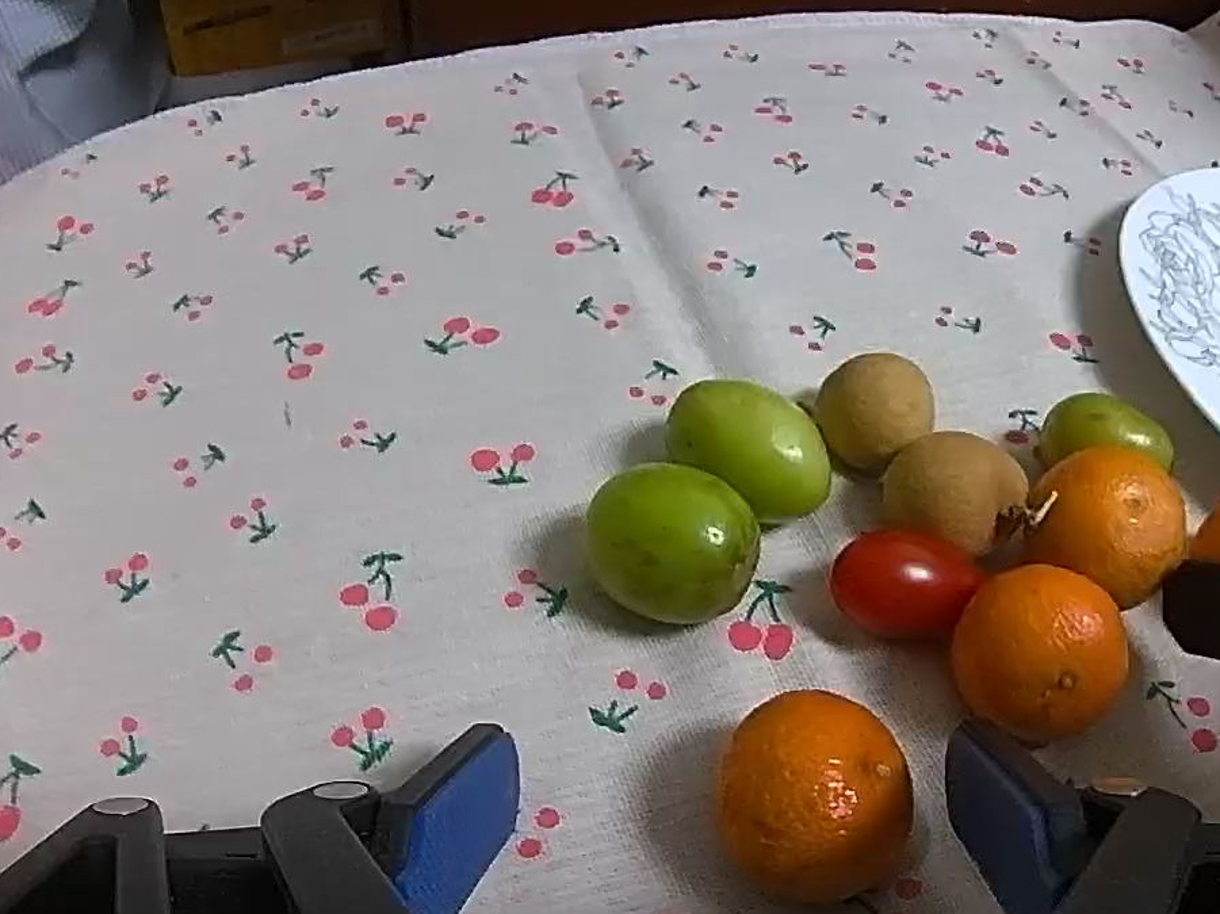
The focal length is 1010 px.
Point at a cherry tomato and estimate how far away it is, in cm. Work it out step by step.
Pixel: (899, 586)
Edge pixels: (869, 633), (930, 535)
Apparent span = √((930 - 869)² + (633 - 535)²) = 115 px
Actual span ≈ 2.2 cm
Distance = focal length · actual span / apparent span = 1010 · 2.2 / 115 = 19.3 cm
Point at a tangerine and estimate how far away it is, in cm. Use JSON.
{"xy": [809, 781], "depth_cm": 14.6}
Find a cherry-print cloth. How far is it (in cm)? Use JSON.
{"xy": [260, 409], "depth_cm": 21.9}
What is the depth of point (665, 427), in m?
0.227
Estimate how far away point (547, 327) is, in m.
0.245
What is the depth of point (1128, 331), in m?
0.270
